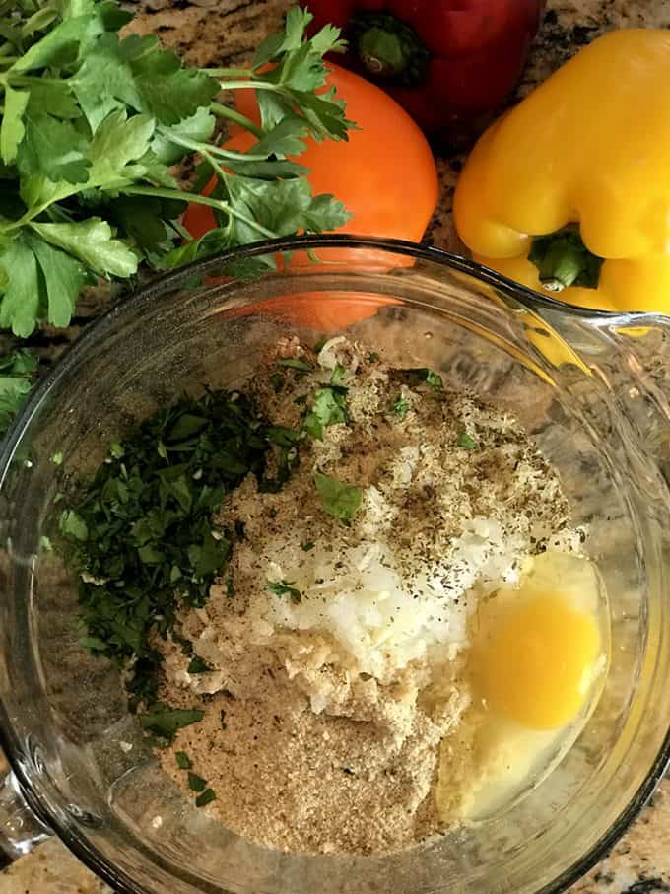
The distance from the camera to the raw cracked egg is 40.3cm.
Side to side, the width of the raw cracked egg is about 4.6cm.
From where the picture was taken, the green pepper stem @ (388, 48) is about 42.8cm away.
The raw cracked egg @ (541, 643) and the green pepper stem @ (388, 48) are 16.8cm apart.
